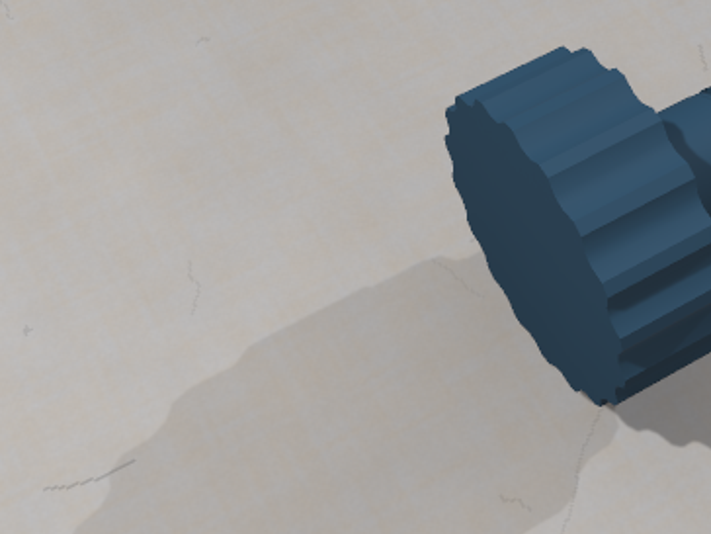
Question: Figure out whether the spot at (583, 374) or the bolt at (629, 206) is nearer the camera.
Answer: The bolt at (629, 206).

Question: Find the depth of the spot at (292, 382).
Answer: Roughly 19.8 cm.

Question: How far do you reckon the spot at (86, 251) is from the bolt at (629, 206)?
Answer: Roughly 9.8 cm.

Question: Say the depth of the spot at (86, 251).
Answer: Roughly 21.5 cm.

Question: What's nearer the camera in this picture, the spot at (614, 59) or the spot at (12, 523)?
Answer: The spot at (12, 523).

